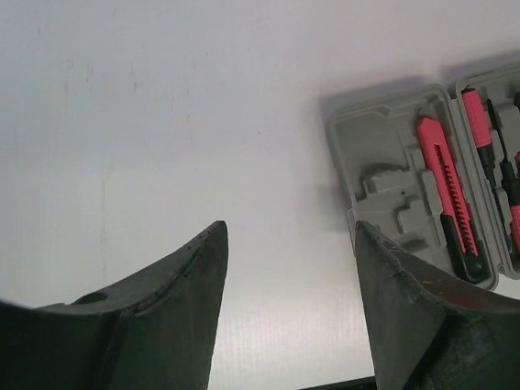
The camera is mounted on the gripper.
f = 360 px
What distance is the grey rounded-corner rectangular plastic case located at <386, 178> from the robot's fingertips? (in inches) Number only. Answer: 7.2
